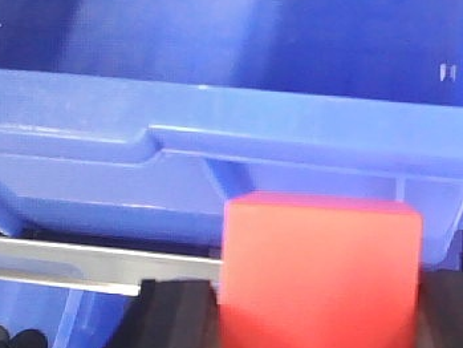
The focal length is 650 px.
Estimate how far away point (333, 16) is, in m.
0.415
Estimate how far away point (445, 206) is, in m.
0.253
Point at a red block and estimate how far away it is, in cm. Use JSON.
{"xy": [319, 298], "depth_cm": 10.8}
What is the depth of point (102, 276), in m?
0.381
